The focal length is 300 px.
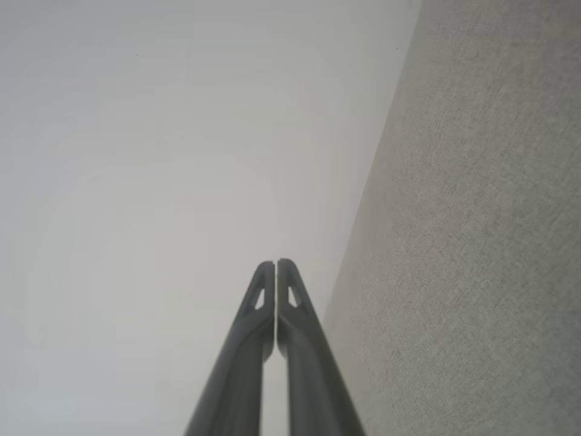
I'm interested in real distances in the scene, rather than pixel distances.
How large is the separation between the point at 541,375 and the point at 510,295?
4.0cm

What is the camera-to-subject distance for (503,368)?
0.558ft

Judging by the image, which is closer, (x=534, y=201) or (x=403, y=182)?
(x=534, y=201)

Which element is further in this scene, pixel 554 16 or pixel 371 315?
pixel 371 315

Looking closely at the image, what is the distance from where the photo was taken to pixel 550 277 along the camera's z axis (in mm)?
149

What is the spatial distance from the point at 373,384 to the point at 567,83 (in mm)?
307

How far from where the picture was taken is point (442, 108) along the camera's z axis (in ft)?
0.82

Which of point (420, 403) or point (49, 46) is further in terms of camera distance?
point (49, 46)

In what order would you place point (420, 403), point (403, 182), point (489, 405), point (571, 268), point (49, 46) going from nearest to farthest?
point (571, 268) → point (489, 405) → point (420, 403) → point (403, 182) → point (49, 46)

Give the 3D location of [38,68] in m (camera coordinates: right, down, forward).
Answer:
(-0.396, -0.235, 0.428)

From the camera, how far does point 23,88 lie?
17.10 inches

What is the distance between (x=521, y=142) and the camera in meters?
0.17

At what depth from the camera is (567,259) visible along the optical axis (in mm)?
142

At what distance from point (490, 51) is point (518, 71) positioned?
0.116ft

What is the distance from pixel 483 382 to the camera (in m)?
0.18

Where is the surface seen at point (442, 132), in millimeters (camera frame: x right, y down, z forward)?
(122, -69, 247)

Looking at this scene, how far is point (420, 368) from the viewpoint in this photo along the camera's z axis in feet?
0.80

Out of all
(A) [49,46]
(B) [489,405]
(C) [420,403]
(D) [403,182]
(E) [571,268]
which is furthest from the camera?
(A) [49,46]

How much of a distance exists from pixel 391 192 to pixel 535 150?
7.03 inches

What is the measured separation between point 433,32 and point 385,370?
32.9 centimetres

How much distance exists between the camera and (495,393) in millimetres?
175

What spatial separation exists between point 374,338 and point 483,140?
0.23m

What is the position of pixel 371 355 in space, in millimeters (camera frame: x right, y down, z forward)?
(90, 153, 339)
